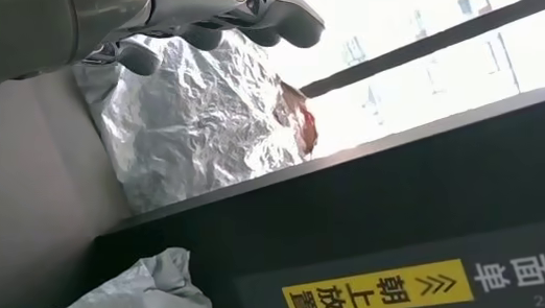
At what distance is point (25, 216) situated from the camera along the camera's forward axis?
25.3 cm

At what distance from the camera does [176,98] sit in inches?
15.52

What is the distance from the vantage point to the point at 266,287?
261 mm

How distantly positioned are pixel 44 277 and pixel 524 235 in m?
0.251

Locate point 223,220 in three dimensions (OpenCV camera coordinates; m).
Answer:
(-0.029, 0.039, 0.262)

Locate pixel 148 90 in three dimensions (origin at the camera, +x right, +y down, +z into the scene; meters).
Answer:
(-0.110, -0.056, 0.386)

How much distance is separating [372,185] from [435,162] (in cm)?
3.1

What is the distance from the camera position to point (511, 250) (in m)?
0.216

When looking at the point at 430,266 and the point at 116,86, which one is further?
the point at 116,86

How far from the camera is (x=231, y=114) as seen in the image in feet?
1.392

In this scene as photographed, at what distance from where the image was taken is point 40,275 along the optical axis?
0.250 metres

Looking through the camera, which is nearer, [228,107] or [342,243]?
[342,243]

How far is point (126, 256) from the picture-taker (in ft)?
0.957

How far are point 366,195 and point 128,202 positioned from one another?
196mm

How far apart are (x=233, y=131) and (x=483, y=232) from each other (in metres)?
0.248

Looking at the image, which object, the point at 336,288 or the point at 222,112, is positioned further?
the point at 222,112

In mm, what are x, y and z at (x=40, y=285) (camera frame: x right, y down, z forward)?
(-136, 78, 248)

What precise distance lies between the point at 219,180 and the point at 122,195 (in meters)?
0.087

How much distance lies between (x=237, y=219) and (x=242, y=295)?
48 mm

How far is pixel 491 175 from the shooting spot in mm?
212

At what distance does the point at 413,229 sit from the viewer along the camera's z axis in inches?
8.96
